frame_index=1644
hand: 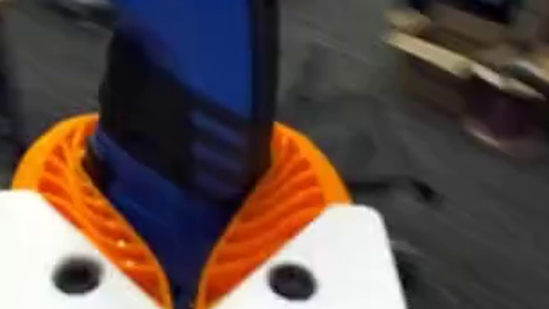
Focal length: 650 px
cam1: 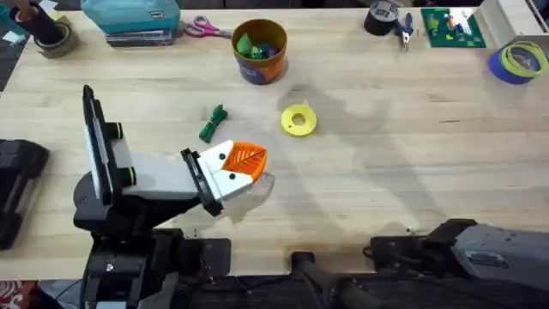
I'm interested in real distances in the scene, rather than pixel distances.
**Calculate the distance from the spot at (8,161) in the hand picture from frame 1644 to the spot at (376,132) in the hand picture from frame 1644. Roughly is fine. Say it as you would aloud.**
One hundred seventy-three centimetres

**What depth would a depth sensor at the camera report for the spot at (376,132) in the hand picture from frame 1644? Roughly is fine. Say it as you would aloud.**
Three hundred twenty-seven centimetres

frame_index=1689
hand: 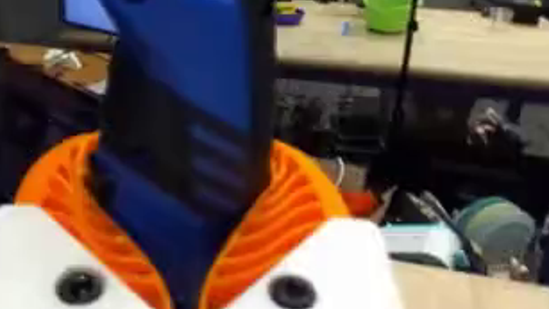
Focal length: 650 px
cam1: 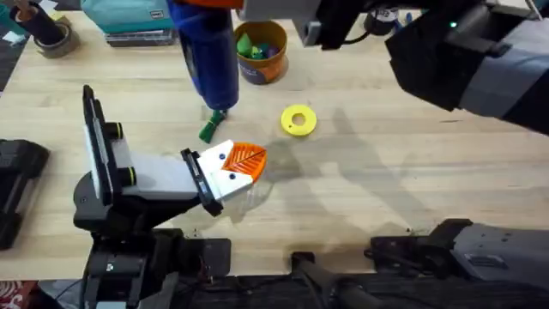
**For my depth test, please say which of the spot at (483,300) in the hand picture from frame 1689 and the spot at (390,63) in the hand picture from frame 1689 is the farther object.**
The spot at (390,63) in the hand picture from frame 1689

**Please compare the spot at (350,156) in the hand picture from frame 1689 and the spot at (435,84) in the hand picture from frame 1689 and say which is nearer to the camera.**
The spot at (435,84) in the hand picture from frame 1689

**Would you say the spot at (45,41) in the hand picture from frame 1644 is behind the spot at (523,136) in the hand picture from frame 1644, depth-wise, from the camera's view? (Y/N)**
Y

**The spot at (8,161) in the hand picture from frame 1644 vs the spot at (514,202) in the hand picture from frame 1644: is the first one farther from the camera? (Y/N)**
N

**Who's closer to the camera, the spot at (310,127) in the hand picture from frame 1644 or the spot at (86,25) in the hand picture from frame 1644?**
The spot at (310,127) in the hand picture from frame 1644

